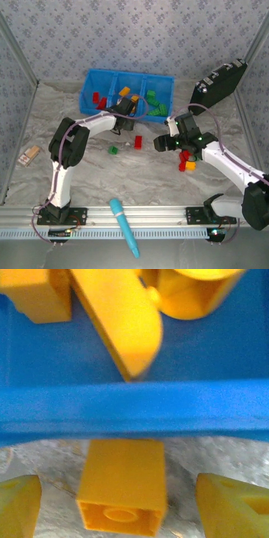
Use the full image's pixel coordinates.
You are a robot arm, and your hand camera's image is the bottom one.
1. To line the hand up with the blue bin at (x=111, y=412), how far left or right, and how far up or down? In centimeters, please.
Left: 0.1 cm and up: 4.8 cm
2. How far would my fingertips travel in a straight line to get to the orange-yellow brick at (x=123, y=490)? In centimeters, please.
1.5 cm
